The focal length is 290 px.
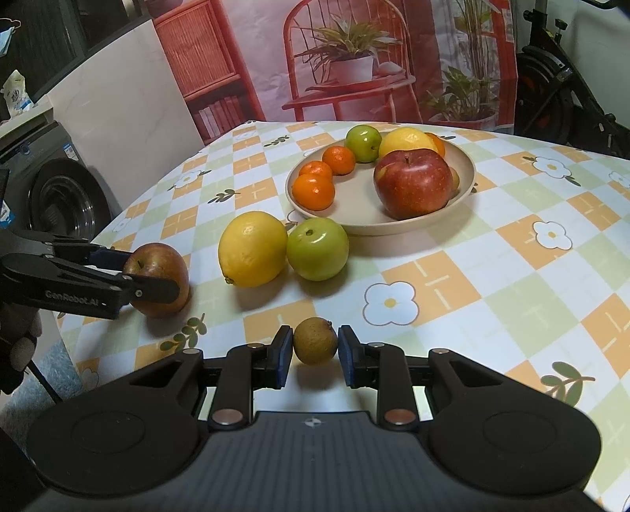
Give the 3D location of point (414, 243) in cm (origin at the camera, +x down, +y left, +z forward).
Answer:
(-1.4, -8.4, 23.4)

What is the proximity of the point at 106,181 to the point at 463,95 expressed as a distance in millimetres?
1583

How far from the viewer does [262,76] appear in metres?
0.751

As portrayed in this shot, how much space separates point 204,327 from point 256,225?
94 millimetres

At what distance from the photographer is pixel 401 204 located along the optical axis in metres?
0.216

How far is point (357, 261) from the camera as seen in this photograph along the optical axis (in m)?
0.236

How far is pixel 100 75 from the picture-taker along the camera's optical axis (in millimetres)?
798

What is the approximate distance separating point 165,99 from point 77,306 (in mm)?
1186

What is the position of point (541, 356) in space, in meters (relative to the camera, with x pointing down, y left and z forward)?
(0.060, -0.142, 0.135)

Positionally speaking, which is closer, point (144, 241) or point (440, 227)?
point (440, 227)

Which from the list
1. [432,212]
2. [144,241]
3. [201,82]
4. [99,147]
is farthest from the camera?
[99,147]

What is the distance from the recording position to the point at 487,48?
0.742 meters

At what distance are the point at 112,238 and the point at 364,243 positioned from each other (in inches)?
16.05

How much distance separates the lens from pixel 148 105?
37.90 inches

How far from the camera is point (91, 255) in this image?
0.206m

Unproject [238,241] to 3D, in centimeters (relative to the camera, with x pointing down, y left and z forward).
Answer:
(-1.4, 5.5, 21.2)

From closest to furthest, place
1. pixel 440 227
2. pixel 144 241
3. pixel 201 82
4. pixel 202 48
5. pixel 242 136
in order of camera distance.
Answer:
pixel 440 227 < pixel 144 241 < pixel 242 136 < pixel 202 48 < pixel 201 82

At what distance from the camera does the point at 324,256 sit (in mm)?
205

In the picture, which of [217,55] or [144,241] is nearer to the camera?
[144,241]

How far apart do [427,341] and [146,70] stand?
1305 mm

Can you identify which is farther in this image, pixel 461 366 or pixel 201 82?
pixel 201 82

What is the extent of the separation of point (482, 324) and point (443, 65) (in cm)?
102.8

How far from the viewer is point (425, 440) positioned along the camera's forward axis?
0.160 ft
